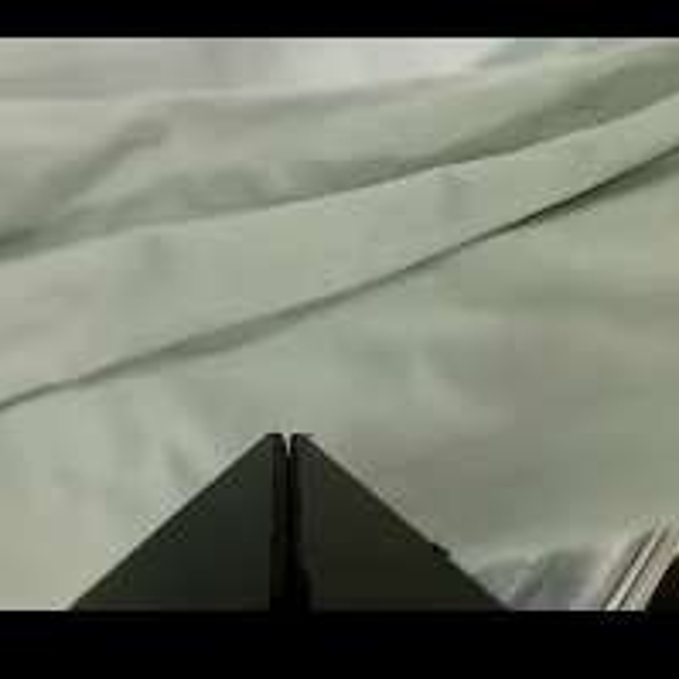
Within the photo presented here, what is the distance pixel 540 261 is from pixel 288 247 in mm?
130

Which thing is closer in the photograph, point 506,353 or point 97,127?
point 97,127

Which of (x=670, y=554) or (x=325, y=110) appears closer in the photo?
(x=325, y=110)

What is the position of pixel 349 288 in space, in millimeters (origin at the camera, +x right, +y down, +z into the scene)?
(4, -20, 324)

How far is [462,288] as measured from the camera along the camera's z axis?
365 millimetres

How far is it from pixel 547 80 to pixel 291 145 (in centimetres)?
13.2

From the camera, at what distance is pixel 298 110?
304mm

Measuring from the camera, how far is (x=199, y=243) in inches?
11.00

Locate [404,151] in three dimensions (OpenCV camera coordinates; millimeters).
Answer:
(27, -78, 340)

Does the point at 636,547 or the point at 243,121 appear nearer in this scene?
the point at 243,121

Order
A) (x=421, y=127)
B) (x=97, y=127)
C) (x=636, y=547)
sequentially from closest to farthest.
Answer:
(x=97, y=127) < (x=421, y=127) < (x=636, y=547)

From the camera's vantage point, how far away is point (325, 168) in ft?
1.037

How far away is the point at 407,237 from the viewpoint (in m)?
0.338

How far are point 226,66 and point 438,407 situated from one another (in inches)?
6.64

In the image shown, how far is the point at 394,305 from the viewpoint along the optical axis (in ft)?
1.136

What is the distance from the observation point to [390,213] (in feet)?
1.095

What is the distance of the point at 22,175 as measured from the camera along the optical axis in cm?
23.5

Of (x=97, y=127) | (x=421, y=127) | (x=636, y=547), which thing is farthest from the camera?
(x=636, y=547)

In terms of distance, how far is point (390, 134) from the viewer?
13.19 inches

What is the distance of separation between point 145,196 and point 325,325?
9.1 centimetres

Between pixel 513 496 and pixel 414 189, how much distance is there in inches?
6.23

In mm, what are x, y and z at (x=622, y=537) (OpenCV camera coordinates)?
(159, 112, 470)

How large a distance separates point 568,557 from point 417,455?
13.7cm
